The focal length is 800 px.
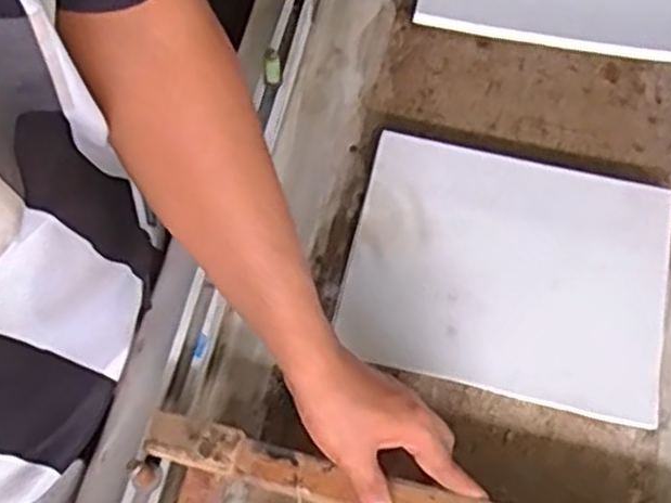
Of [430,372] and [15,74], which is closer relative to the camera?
[15,74]

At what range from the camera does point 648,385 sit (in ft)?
2.09

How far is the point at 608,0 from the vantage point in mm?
794

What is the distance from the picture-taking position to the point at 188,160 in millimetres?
471

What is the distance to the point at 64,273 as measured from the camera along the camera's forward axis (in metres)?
0.43

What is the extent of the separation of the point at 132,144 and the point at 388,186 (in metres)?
0.30

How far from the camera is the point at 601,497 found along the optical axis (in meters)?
0.62

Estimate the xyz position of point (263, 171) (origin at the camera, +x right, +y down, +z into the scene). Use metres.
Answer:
(-0.044, -0.049, 0.494)

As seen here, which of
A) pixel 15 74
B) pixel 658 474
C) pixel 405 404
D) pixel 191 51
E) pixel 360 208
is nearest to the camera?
pixel 15 74

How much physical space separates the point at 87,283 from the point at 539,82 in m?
0.51

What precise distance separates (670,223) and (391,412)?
0.32 metres

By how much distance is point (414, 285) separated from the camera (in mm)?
684

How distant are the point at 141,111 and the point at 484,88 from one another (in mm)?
424

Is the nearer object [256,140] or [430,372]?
[256,140]

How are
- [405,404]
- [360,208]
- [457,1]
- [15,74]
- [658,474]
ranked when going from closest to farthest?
[15,74] < [405,404] < [658,474] < [360,208] < [457,1]

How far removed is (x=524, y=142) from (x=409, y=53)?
147mm

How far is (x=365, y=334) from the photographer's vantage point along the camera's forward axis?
2.210 ft

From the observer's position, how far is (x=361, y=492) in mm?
565

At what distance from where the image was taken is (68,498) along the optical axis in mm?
631

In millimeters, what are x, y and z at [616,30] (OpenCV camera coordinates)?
(272, -214, 779)

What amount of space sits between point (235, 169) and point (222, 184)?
12 mm

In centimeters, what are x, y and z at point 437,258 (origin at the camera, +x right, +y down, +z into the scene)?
(8.8, 0.6, 69.0)
